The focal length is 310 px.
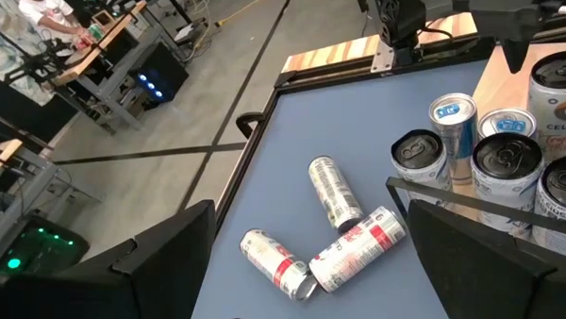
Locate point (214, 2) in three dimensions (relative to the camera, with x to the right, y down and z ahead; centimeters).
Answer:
(-107.1, -245.7, 475.4)

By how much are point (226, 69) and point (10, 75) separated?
7.195ft

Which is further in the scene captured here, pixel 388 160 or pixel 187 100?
pixel 187 100

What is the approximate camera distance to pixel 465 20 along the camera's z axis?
666mm

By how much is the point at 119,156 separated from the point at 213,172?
5.244 ft

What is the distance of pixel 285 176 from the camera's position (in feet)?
2.259

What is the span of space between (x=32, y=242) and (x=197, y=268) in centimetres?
294.6

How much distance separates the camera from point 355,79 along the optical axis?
761 mm

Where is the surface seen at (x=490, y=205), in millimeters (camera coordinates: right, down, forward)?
(189, 42, 277)

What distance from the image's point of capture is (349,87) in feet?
2.505

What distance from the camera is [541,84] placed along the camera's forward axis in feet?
1.043

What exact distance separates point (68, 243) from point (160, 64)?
190.7 centimetres

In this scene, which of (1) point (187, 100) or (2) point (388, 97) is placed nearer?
(2) point (388, 97)

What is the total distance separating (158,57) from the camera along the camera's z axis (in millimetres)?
3184

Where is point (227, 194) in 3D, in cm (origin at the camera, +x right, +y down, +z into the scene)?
(-13.3, 8.5, 73.8)

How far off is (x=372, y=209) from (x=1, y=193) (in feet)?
9.286

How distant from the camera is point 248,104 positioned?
98.54 inches

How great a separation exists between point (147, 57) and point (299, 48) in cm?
159.9

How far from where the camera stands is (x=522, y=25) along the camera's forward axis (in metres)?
0.224

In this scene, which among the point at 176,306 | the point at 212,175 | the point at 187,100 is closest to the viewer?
the point at 176,306

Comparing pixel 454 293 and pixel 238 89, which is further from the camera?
pixel 238 89

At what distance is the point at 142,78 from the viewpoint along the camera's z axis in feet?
10.219

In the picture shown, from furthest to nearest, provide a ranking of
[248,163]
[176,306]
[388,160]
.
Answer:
[248,163]
[388,160]
[176,306]
